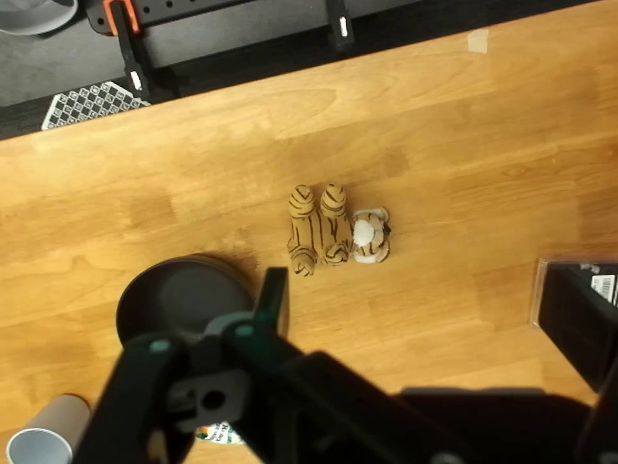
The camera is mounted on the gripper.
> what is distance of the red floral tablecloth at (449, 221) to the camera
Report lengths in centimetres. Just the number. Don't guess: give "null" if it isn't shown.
null
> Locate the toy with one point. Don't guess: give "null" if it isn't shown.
(320, 228)
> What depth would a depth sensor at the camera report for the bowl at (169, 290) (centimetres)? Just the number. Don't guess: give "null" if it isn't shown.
63.3
